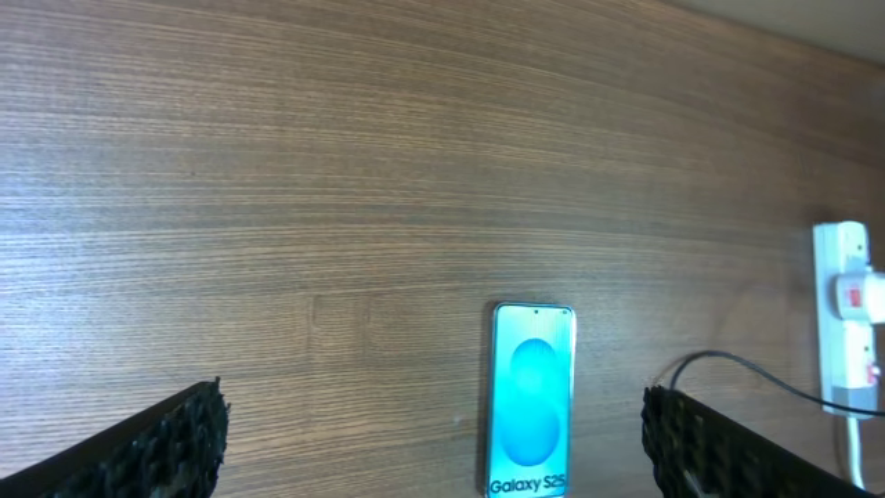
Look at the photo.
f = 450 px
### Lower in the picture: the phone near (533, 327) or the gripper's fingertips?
the gripper's fingertips

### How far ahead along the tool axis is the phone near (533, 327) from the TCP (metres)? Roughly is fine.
0.21

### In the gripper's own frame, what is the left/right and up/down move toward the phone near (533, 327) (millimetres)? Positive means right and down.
(+69, +132)

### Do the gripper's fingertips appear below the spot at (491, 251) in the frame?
yes

